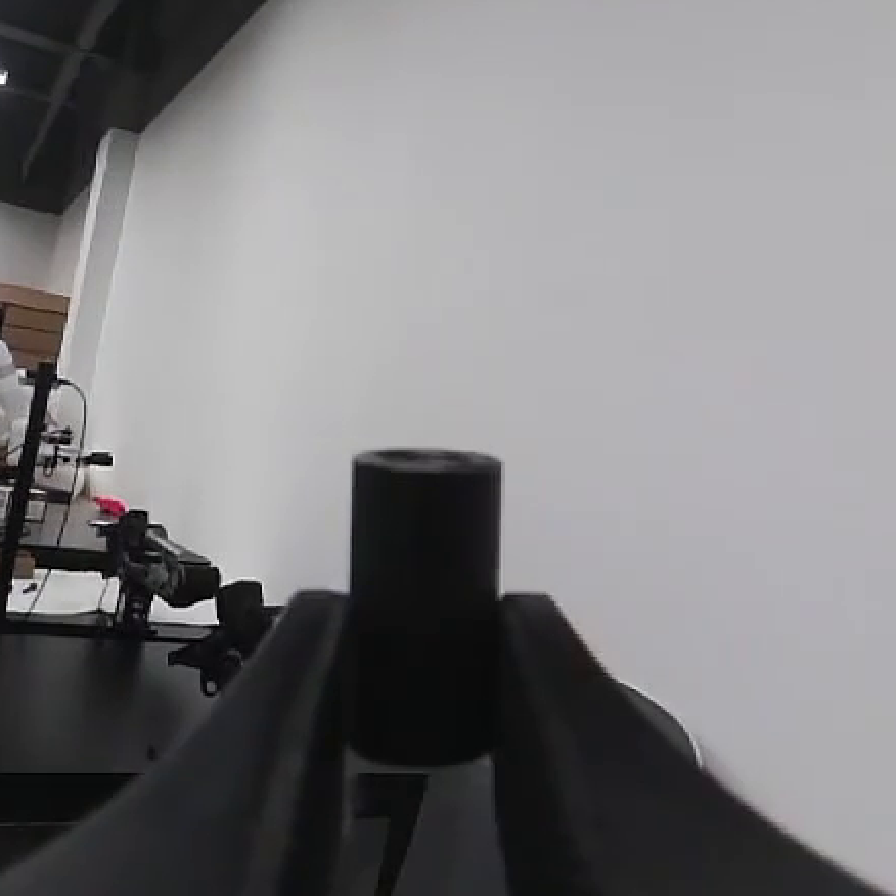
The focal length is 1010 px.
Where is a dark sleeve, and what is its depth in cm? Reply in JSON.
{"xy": [424, 530], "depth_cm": 11.2}
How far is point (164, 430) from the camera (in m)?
3.38
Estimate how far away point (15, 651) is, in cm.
195.0
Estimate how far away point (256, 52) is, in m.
3.27
